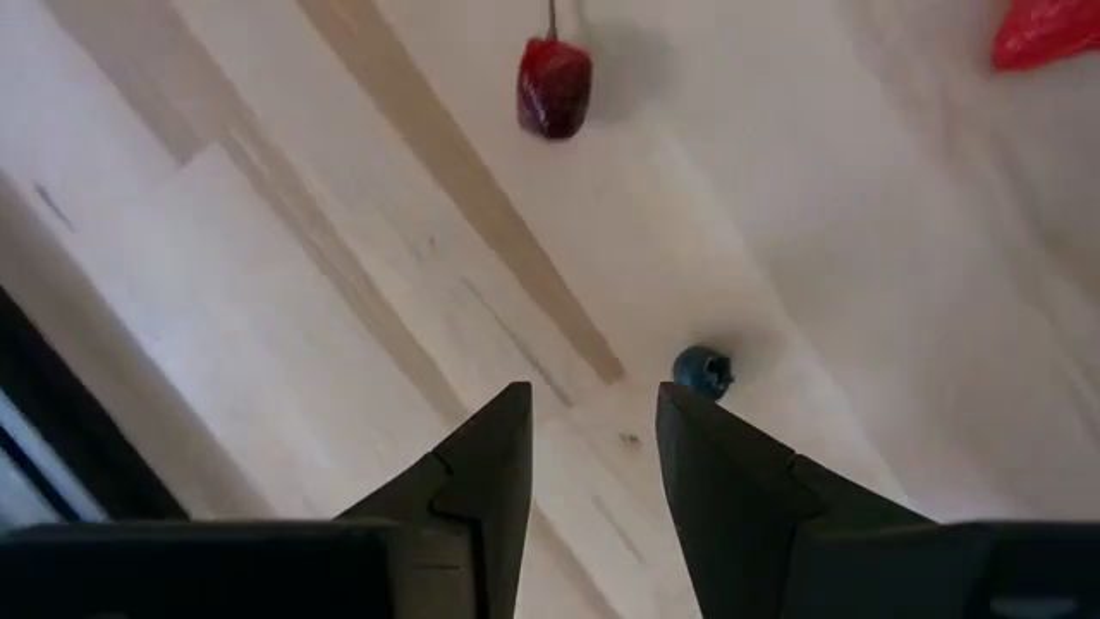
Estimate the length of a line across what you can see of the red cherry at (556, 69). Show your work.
Actual size ≈ 1.7 cm
Edge pixels: (519, 65), (592, 74)
Apparent size = sqrt((592 - 519)^2 + (74 - 65)^2) = 74 px
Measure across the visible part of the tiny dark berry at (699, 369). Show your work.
Actual size ≈ 1.5 cm
Edge pixels: (675, 358), (730, 383)
Apparent size = sqrt((730 - 675)^2 + (383 - 358)^2) = 60 px
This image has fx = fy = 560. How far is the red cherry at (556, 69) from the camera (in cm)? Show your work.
Depth = focal length * actual size / apparent size = 560 * 1.7 / 74 = 12.9 cm
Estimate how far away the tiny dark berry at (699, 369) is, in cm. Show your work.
Depth = focal length * actual size / apparent size = 560 * 1.5 / 60 = 14.0 cm
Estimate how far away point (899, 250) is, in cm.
13.9
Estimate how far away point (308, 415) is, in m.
0.16
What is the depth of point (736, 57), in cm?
13.4
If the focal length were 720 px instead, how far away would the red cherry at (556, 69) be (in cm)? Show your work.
Depth = focal length * actual size / apparent size = 720 * 1.7 / 74 = 16.5 cm
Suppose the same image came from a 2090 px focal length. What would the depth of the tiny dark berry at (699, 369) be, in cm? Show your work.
Depth = focal length * actual size / apparent size = 2090 * 1.5 / 60 = 52.2 cm
